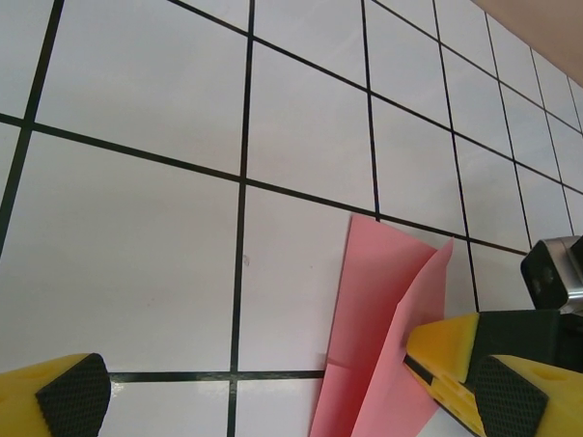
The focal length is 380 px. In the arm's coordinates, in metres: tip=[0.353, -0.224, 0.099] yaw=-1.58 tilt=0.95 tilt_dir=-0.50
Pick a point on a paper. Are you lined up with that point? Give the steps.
Paper: pixel (373, 409)
Spot straight below the gripper: (177, 370)
Gap right in the picture ≈ 0.112 m
Gap up in the picture ≈ -0.021 m
Picture right, in the arm's axes = (cos(yaw), sin(yaw)) = (cos(-1.58), sin(-1.58)) = (-0.009, -1.000)
Picture up, in the arm's axes = (-sin(yaw), cos(yaw)) = (1.000, -0.009)
Move = gap right × picture right + gap up × picture up = 0.112 × (-0.009, -1.000) + (-0.021) × (1.000, -0.009) = (-0.022, -0.112) m
Goal = tip + move = (0.353, -0.224) + (-0.022, -0.112) = (0.331, -0.336) m
Length of the move = √((-0.022)² + (-0.112)²) = 0.114 m
Lined up (within 0.02 m)? 0.114 ≥ 0.02, so no
